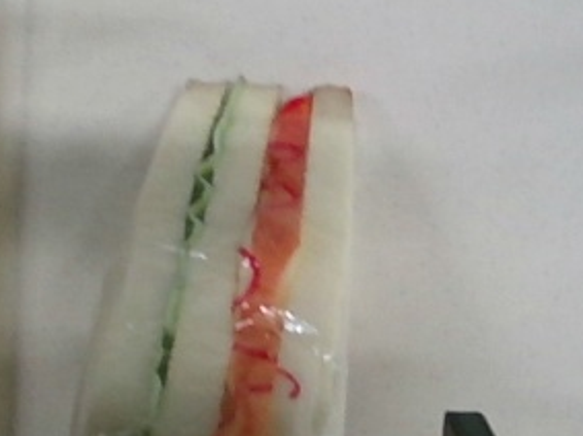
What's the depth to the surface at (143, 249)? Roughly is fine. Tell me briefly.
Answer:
Depth: 7 inches.
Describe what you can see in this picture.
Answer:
A clear-wrapped white bread sandwich with green and orange-red fillings lies on a pale surface, with a small dark object poking in at the bottom right edge.
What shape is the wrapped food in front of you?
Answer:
A long, narrow block
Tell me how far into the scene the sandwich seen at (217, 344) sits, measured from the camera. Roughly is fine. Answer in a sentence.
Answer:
I'd estimate 7 inches.
